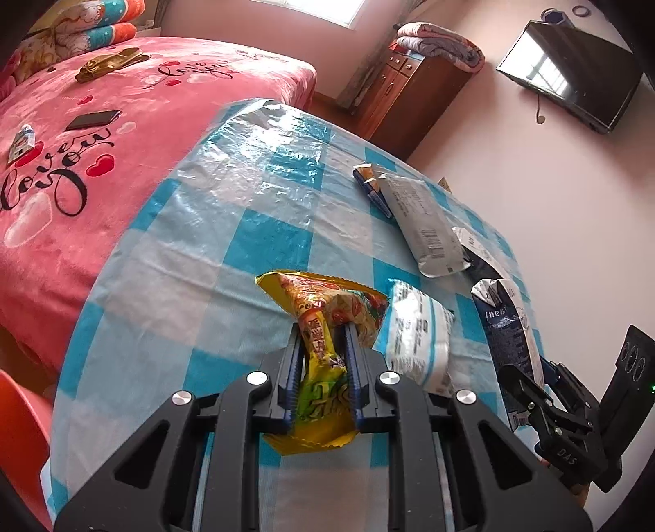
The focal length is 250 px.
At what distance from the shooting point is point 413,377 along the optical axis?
13.1 centimetres

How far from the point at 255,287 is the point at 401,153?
1702mm

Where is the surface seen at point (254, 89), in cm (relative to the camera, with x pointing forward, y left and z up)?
(55.7, 19.4, 50.0)

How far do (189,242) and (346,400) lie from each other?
0.131 meters

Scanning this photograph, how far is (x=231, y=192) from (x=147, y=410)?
16.4 centimetres

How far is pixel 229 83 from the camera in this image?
531mm

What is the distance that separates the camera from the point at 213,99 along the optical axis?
0.453 metres

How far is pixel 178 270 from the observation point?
0.133 m

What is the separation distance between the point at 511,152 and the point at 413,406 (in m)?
1.120

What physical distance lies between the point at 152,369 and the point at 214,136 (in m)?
0.214

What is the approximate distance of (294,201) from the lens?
21.1cm

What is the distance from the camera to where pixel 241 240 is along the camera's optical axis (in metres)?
0.165

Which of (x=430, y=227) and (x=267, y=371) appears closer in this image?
(x=267, y=371)

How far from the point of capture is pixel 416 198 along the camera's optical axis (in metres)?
0.257

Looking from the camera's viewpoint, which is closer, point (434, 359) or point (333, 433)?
point (333, 433)

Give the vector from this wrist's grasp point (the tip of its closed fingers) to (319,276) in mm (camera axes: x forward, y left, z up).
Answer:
(1, 2, 30)

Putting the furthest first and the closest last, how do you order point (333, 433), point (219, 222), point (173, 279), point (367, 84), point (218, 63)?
1. point (367, 84)
2. point (218, 63)
3. point (219, 222)
4. point (173, 279)
5. point (333, 433)

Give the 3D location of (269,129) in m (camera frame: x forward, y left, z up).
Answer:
(0.262, 0.065, 0.165)

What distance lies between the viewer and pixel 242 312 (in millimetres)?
139

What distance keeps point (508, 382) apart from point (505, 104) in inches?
50.05

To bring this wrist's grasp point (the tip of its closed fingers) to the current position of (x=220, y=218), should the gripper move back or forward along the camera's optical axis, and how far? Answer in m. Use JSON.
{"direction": "forward", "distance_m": 0.036}

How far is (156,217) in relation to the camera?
0.461ft

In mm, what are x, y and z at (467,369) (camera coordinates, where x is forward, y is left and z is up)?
(197, -137, -98)

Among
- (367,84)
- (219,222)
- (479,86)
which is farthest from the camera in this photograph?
(367,84)

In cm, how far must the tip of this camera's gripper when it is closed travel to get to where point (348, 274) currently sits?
7.2

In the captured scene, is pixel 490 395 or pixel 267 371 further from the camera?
pixel 490 395

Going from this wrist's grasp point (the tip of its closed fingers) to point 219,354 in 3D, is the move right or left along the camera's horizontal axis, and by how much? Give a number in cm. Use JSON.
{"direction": "left", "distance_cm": 5.6}
